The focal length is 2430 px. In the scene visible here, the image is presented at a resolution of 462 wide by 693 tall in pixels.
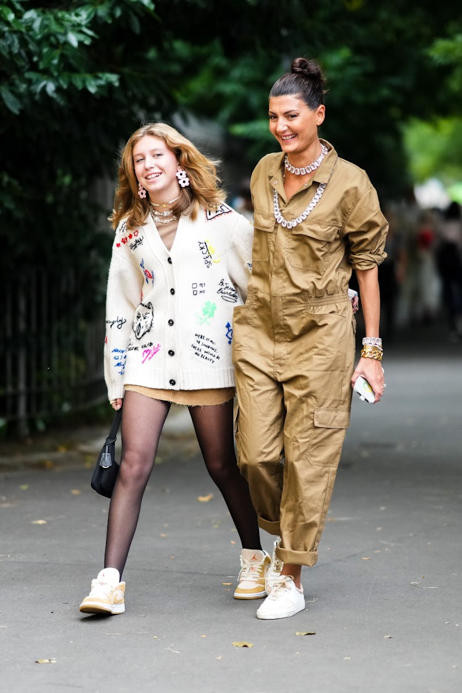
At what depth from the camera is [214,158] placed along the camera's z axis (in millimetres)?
10477

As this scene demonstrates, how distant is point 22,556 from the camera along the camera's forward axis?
11.3 meters

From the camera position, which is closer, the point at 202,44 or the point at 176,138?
the point at 176,138

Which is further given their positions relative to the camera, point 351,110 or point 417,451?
point 351,110

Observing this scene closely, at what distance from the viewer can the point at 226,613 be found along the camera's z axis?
30.6 ft

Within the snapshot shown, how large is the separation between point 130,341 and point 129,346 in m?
0.02

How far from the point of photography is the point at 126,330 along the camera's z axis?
979 cm

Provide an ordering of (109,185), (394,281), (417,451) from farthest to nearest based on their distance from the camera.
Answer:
(394,281), (109,185), (417,451)

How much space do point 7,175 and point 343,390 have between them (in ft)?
21.4

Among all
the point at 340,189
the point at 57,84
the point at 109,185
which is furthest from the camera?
the point at 109,185

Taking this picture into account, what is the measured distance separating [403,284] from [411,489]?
28.2 metres

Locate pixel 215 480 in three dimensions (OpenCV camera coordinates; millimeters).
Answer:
(-62, 540, 9789)

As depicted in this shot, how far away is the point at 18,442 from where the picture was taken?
18484 mm

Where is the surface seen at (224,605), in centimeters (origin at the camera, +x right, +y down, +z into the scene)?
(-3, 102, 959)

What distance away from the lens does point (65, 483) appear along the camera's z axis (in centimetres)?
1520

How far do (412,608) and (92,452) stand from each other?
8297mm

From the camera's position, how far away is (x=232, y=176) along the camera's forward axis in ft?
157

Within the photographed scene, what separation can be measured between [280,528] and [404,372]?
1944 centimetres

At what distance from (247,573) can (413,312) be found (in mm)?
34696

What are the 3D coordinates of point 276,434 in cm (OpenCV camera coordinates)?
(17, 33, 915)

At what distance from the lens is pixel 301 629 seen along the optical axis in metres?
8.88

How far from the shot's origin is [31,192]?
53.7ft

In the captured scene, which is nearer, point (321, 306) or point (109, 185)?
point (321, 306)
